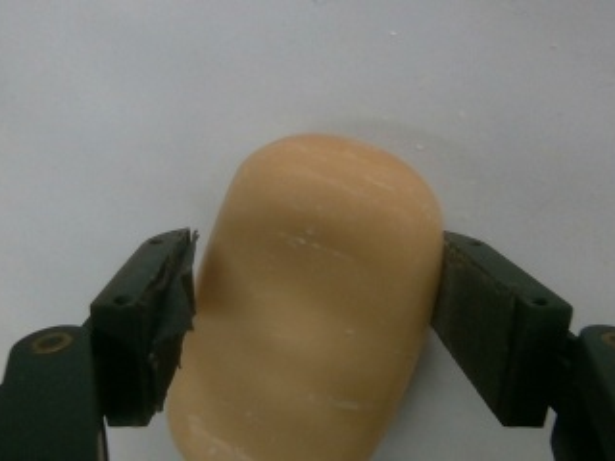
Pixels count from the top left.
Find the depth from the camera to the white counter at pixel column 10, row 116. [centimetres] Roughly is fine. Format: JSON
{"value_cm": 13}
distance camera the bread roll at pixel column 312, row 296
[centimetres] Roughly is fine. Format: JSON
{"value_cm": 8}
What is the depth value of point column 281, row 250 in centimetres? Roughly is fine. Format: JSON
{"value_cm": 8}
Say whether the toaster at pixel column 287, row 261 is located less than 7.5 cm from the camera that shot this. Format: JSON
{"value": null}
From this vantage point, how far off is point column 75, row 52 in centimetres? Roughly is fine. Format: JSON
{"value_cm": 12}
